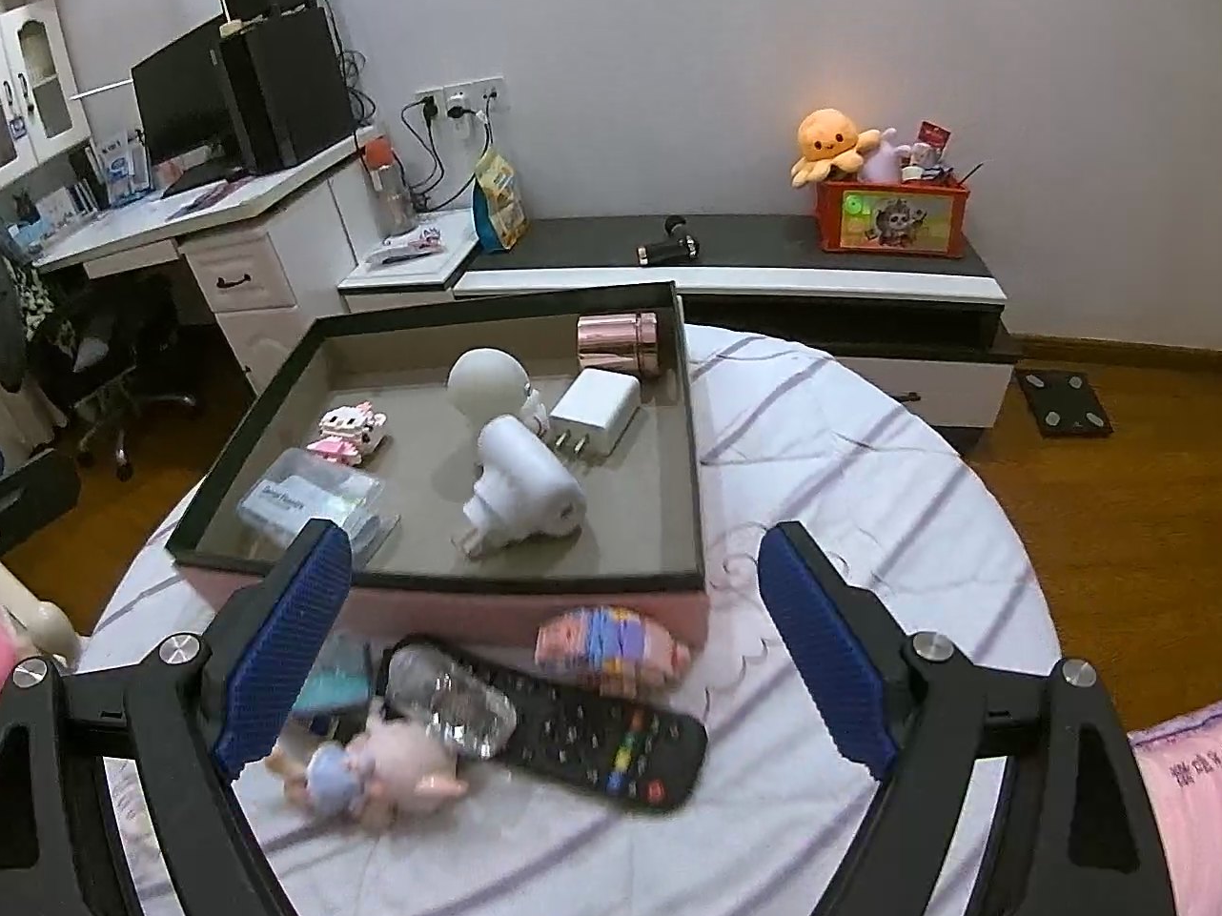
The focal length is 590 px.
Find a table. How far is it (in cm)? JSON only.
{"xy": [848, 511], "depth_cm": 27.4}
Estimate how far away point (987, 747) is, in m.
0.053
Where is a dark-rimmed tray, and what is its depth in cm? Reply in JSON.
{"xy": [696, 464], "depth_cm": 26.0}
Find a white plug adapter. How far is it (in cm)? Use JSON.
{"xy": [523, 482], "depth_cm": 27.7}
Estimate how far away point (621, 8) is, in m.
1.118
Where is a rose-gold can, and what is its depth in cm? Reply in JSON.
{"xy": [619, 345], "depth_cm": 37.1}
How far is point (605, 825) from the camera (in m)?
0.177
